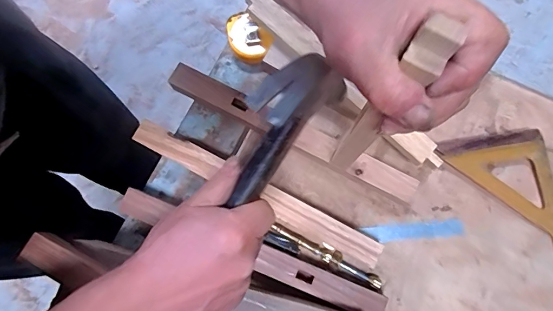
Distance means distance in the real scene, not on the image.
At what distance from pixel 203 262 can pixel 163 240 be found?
33 millimetres

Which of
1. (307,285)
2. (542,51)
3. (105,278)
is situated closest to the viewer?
(105,278)

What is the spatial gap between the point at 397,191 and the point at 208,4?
111.4 centimetres

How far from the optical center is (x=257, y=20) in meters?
0.52

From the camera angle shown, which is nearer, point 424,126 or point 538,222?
point 424,126

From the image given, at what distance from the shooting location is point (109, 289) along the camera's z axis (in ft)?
0.92

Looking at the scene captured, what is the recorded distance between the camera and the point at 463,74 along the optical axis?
7.76 inches

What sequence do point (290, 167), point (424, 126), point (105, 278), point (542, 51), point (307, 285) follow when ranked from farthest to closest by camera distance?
point (542, 51) → point (290, 167) → point (307, 285) → point (105, 278) → point (424, 126)

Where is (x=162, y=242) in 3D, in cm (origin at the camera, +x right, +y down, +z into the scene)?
(-8.1, 6.2, 29.7)

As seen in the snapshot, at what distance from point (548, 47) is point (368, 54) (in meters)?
1.41

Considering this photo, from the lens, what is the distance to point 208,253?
0.29 metres

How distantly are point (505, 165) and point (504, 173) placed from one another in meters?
0.01

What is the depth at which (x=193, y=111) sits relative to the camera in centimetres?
55.0

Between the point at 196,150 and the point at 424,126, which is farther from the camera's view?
the point at 196,150

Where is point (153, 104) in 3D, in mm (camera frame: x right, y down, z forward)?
(-387, -161, 1299)

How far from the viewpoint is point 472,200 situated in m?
0.50

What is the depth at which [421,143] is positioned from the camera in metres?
0.46

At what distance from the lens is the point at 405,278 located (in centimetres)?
48.6

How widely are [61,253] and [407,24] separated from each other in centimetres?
39.4

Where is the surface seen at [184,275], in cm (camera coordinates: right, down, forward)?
(-6.4, 8.3, 28.9)

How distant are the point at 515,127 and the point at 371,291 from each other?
11.24 inches

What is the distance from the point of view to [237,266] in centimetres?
30.0

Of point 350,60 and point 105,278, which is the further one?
point 105,278
